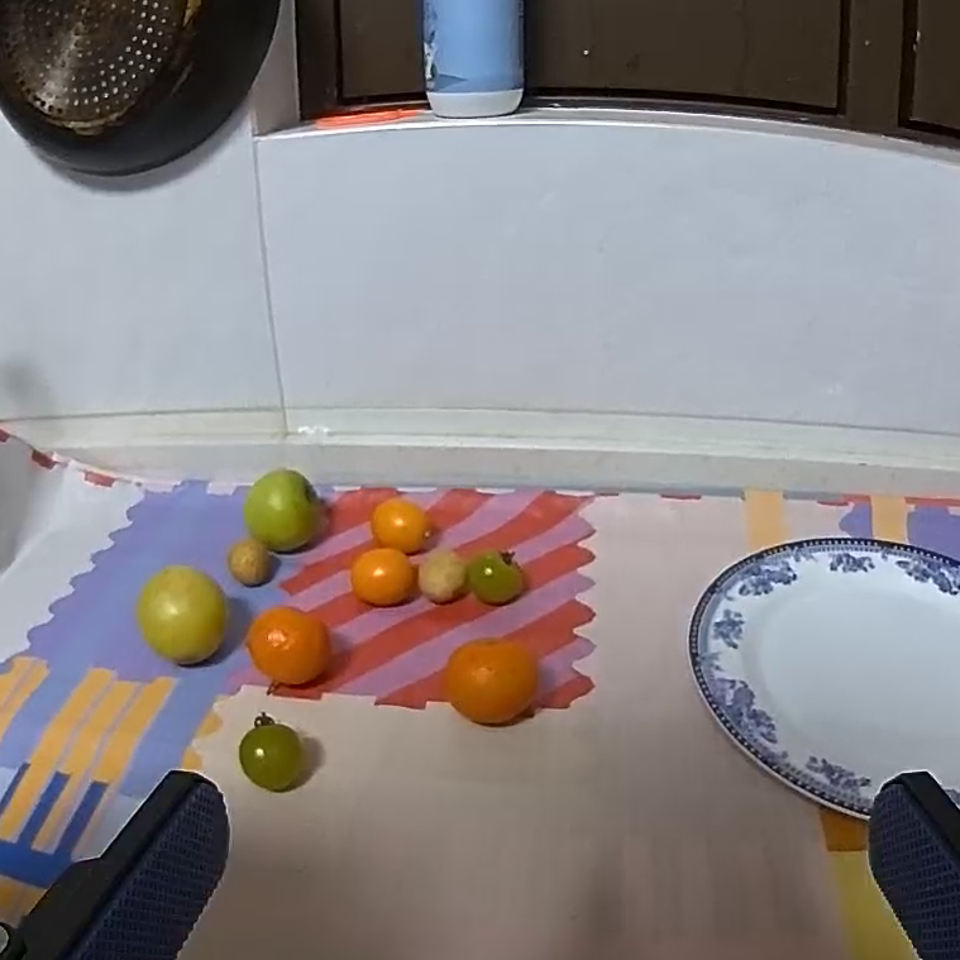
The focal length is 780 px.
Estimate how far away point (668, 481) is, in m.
0.49
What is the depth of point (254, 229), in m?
0.43
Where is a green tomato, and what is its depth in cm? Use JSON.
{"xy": [273, 755], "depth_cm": 29.8}
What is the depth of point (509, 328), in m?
0.46
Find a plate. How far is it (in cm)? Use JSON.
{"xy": [850, 664], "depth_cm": 36.9}
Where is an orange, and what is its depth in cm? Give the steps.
Position in the image: (491, 676)
Edges: (444, 681), (539, 681)
Apparent span = 539 - 444 = 95 px
True span ≈ 4.1 cm
Distance = focal length · true span / apparent span = 780 · 4.1 / 95 = 33.7 cm
